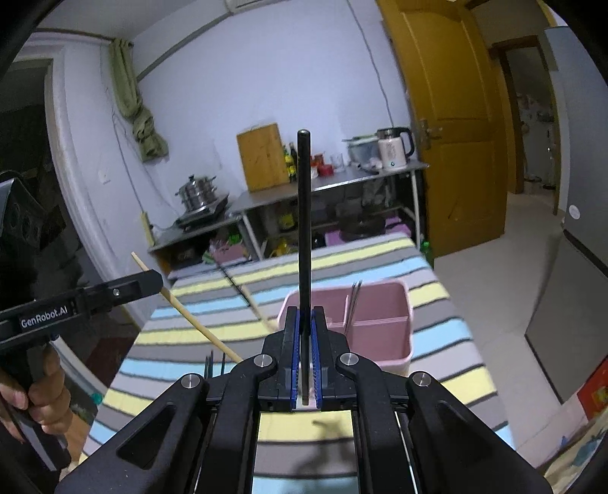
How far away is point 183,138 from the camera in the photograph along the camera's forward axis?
146.8cm

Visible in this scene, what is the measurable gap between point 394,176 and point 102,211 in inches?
77.04

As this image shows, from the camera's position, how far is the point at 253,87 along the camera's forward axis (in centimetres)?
131.4

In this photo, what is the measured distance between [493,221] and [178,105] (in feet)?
8.643

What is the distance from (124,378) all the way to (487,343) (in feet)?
4.764

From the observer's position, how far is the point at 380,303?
0.276 meters

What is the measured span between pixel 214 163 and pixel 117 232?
872mm

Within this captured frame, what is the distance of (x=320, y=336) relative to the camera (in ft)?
0.308

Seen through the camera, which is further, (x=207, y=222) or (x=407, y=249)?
(x=207, y=222)

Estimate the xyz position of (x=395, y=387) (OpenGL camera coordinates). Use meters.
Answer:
(0.032, -0.045, -0.066)

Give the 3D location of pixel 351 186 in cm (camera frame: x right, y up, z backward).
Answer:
(34.8, 48.0, -157.7)

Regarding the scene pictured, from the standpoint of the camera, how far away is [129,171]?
4.016 ft

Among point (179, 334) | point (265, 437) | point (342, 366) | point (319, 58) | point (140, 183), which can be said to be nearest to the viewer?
point (342, 366)

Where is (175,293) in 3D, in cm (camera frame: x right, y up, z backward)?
(-40.7, -12.6, -67.1)

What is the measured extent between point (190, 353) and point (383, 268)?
470mm

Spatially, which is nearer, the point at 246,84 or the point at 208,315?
the point at 208,315

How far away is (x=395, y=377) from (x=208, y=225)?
1.386 m

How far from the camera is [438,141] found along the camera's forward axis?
113.7cm

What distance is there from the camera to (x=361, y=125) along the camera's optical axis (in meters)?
1.442

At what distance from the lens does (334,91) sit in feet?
4.348

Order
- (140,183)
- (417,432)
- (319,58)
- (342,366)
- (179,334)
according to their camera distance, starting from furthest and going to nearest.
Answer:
(140,183), (319,58), (179,334), (342,366), (417,432)

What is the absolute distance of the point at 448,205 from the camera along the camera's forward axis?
1339 mm

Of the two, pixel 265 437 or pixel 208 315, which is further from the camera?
pixel 208 315
